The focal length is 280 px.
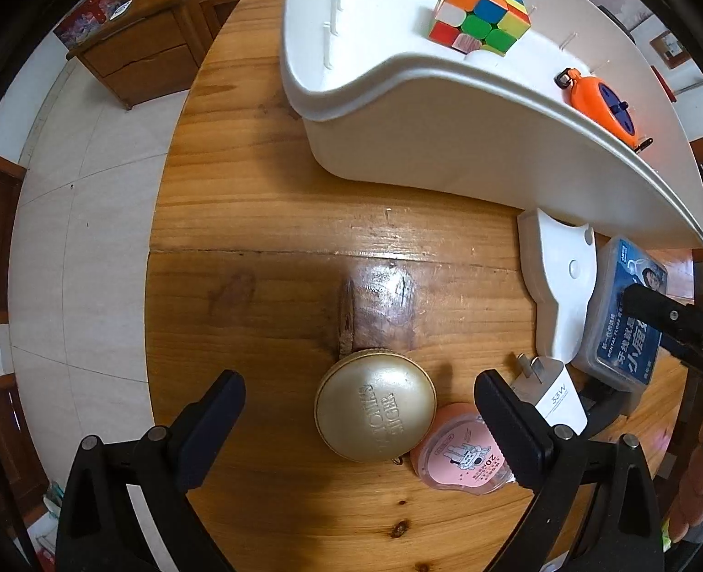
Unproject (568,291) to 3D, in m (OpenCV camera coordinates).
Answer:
(0.114, 0.002, 0.116)

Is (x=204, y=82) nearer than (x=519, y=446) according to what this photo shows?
No

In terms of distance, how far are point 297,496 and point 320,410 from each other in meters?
0.063

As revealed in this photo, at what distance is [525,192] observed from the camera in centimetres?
10.1

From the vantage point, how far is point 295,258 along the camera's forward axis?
0.121m

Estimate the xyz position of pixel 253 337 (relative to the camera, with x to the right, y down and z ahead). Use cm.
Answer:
(-4.3, 2.2, 11.7)

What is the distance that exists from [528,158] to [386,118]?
4.8 cm

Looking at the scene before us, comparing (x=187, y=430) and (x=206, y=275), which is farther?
(x=206, y=275)

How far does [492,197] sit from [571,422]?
0.427 feet

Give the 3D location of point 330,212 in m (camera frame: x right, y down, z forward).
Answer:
(-0.010, -0.033, 0.123)

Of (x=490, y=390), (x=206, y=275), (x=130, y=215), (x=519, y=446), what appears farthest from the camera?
(x=130, y=215)

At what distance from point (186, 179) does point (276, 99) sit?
6.3cm

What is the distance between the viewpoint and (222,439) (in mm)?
82

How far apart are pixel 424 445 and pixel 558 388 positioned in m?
0.073

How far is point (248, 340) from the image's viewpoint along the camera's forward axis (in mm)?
117

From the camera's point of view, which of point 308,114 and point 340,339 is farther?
point 340,339

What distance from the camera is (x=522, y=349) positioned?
0.429ft

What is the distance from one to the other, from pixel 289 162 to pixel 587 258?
0.169 m

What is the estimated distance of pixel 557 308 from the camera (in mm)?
117

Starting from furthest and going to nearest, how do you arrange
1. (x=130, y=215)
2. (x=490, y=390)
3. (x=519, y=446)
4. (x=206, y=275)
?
1. (x=130, y=215)
2. (x=206, y=275)
3. (x=490, y=390)
4. (x=519, y=446)

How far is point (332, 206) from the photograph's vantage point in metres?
0.123

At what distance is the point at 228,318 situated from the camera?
11.6 cm

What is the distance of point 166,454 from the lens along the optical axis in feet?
0.180
